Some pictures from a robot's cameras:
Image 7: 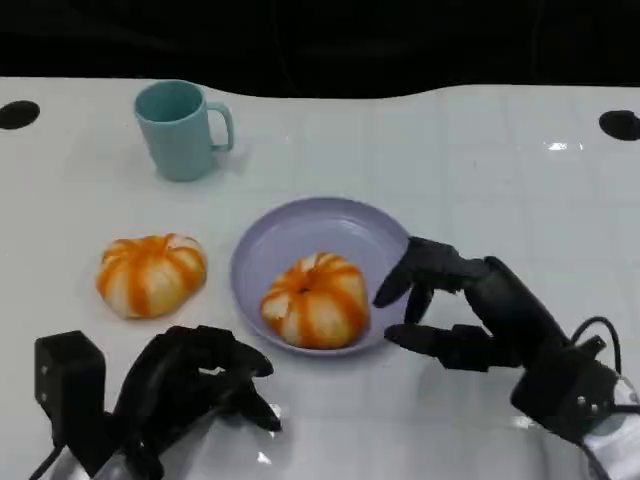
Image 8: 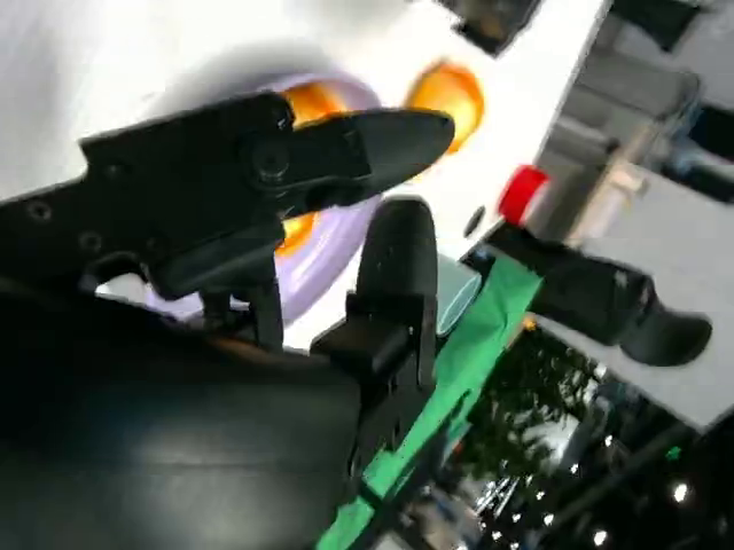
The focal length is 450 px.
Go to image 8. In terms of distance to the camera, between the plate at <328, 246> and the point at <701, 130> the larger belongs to the point at <701, 130>.
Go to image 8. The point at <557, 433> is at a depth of 4.13 metres.
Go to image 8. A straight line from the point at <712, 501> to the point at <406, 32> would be 4.96 metres long.
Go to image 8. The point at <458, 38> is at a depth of 0.37 metres.
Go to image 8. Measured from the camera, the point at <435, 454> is 1.28 metres away.
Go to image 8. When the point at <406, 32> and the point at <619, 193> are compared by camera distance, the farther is the point at <619, 193>.
